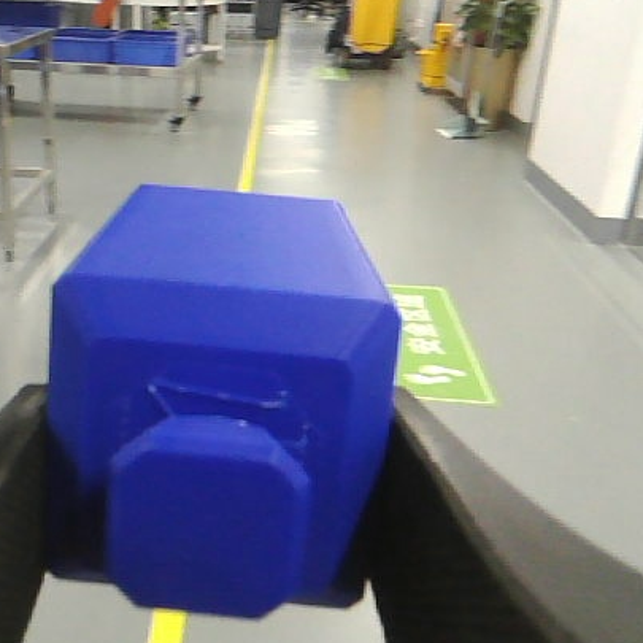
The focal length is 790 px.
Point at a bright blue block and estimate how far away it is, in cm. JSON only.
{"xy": [226, 323], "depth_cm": 10.8}
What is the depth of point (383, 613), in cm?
11.2
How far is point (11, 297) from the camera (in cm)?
260.2
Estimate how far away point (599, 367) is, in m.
2.29
